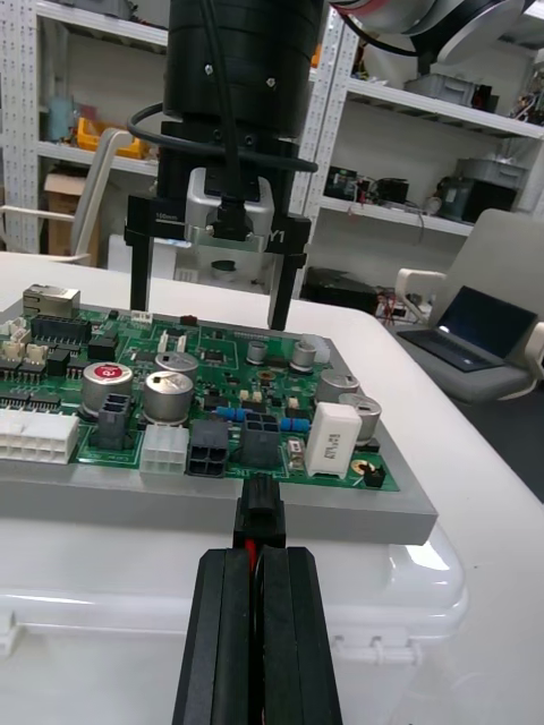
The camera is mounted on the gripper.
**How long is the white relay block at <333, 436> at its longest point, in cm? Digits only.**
2.5

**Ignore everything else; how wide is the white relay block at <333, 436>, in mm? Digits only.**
16

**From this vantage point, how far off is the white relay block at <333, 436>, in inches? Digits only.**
5.9

